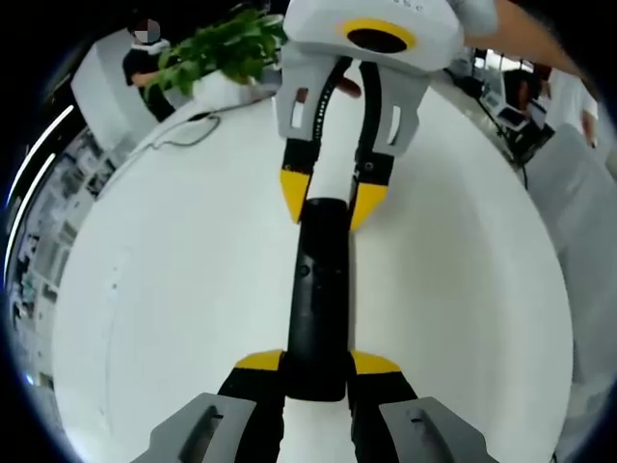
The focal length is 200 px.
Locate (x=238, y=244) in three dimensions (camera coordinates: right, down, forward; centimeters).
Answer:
(-7.6, -0.4, 18.3)

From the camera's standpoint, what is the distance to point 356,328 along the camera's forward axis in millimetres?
134

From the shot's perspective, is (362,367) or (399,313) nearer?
(362,367)

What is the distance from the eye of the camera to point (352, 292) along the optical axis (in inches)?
5.81

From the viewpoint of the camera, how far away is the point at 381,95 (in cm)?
9.4

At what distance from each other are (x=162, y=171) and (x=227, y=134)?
0.16 m

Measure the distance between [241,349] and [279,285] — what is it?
0.195ft

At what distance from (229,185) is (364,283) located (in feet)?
0.65

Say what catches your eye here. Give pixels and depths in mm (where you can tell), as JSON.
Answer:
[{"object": "round white table", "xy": [154, 289], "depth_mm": 170}, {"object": "leafy green plant", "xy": [227, 48]}, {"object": "thin cable", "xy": [188, 130]}, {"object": "black remote control", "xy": [318, 299], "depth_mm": 121}]

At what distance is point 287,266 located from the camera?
16.5cm

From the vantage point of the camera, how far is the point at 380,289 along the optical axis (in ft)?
0.48

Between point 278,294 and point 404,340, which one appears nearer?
point 404,340

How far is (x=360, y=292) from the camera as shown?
0.15m

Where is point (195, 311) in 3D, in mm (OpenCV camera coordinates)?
(-111, 55, 153)

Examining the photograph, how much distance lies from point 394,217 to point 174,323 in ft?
0.76

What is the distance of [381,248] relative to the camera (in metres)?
0.16

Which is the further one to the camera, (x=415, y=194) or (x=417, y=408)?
(x=415, y=194)

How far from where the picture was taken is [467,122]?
0.28 metres
